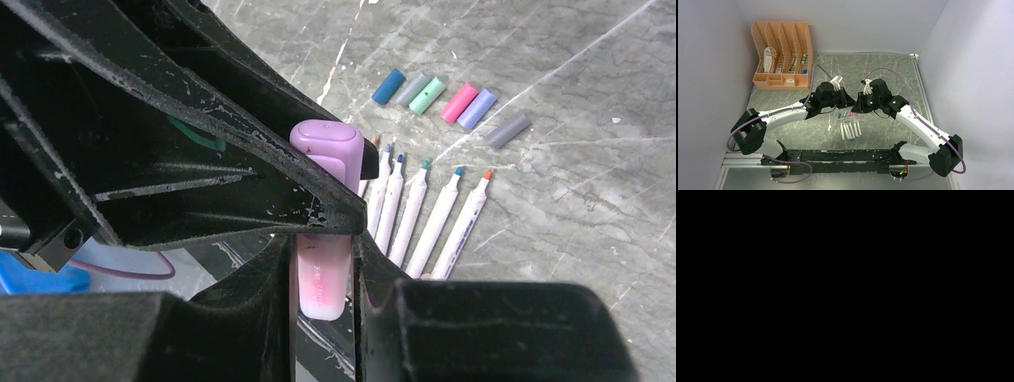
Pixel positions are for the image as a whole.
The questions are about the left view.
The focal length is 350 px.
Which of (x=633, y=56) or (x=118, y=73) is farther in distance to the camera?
(x=633, y=56)

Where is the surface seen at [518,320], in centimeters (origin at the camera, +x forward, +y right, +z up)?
(3.2, 1.6, -1.2)

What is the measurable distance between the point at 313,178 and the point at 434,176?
203 millimetres

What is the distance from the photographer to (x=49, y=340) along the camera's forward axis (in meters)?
0.031

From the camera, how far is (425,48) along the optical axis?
0.274 m

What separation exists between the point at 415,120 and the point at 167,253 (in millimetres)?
409

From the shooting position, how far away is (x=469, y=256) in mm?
284

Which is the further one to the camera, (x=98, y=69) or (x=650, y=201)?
(x=650, y=201)

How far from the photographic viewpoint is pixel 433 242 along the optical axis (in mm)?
293

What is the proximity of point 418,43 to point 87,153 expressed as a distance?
250 mm

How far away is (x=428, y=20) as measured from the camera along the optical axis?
270 mm

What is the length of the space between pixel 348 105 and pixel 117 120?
0.238 metres

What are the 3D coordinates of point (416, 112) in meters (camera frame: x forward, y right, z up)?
(0.278, 0.058, 0.062)

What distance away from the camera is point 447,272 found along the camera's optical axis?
290 millimetres

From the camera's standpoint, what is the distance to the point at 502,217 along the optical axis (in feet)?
0.873

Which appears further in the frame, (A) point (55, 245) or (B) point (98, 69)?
(A) point (55, 245)

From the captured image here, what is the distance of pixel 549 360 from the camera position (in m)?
0.030
